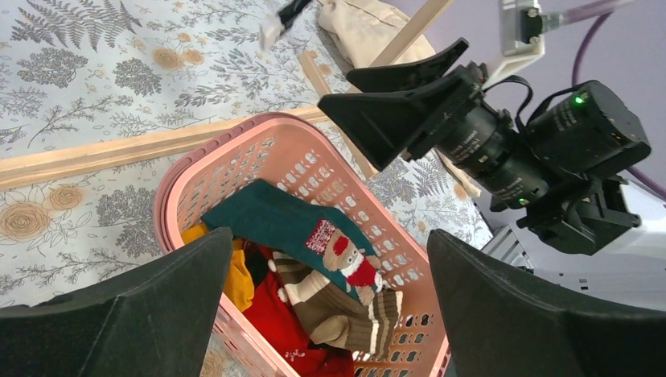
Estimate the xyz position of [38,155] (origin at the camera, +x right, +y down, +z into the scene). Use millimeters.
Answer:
(-287, -32, 335)

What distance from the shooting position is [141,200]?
41.0 cm

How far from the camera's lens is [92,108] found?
0.43 m

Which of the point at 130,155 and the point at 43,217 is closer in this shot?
the point at 43,217

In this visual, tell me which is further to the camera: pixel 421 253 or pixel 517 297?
pixel 421 253

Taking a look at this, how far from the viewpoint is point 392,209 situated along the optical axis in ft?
2.07

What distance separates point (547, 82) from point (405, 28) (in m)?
0.38

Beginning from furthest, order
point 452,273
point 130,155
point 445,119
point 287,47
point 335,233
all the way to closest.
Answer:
point 287,47 > point 130,155 > point 335,233 > point 445,119 > point 452,273

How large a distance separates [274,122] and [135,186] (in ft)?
0.67

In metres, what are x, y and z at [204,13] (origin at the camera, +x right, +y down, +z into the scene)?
(-0.220, -0.300, 0.591)

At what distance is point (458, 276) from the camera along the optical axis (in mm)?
113

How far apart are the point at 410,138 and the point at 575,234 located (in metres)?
0.18

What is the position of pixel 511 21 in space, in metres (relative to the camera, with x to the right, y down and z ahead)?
(0.129, -0.121, 0.247)

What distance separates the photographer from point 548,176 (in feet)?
0.97

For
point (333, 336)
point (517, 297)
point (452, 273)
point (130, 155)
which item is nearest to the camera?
point (517, 297)

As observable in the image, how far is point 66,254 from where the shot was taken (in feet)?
1.15

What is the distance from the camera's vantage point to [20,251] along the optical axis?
332 mm

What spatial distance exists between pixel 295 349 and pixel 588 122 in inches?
12.82

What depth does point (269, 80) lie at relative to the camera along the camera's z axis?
603 millimetres

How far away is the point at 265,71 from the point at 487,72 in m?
0.43

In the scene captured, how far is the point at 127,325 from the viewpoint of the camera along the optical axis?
74mm

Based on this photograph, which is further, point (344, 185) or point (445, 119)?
point (344, 185)

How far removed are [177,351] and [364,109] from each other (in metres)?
0.23
